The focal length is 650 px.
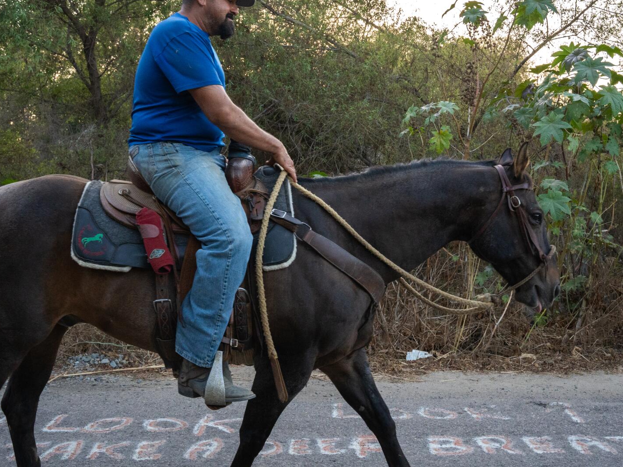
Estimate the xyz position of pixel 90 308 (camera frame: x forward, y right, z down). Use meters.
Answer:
(3.13, -1.07, 0.36)

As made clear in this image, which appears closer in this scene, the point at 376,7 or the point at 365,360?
the point at 365,360

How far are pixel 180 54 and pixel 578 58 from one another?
403 cm

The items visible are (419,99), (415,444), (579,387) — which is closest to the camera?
(415,444)

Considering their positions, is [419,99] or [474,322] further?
[419,99]

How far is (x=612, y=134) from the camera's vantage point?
6088 millimetres

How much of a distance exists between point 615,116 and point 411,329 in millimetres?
2702

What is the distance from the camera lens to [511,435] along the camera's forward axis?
14.6ft

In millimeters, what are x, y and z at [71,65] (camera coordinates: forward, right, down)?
(10560, -3939, -2760)

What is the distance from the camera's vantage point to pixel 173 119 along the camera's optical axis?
3062 mm

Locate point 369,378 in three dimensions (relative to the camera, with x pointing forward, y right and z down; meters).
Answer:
(3.47, 0.31, 0.77)

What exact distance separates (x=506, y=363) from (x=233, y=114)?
169 inches

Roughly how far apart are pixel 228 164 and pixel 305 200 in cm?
43

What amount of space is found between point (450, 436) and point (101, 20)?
8228 millimetres

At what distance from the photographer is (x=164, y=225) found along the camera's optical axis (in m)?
3.03

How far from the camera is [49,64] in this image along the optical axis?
10.1 m

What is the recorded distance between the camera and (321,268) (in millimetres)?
3058

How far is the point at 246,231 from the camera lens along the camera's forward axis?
293cm

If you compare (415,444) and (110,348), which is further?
(110,348)

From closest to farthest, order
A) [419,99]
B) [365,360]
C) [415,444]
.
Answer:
[365,360] → [415,444] → [419,99]

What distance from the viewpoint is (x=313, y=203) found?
329cm

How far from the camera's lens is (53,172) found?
943cm

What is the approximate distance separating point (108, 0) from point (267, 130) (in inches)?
145
